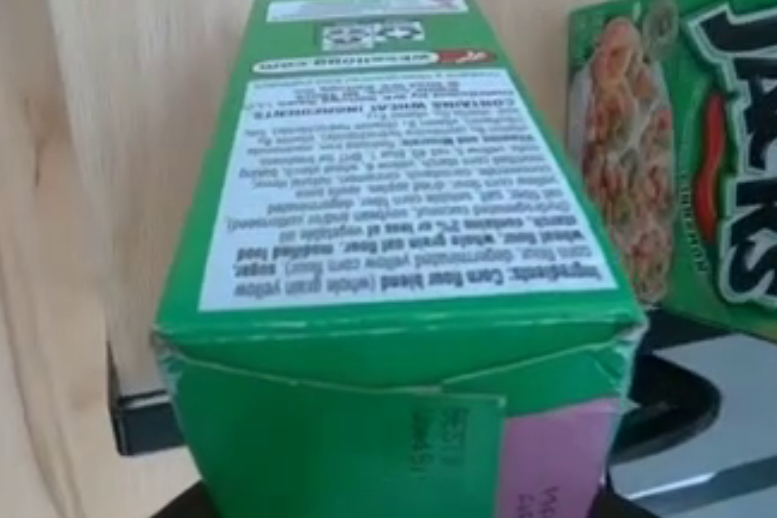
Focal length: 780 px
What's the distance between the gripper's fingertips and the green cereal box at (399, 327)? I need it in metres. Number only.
0.051
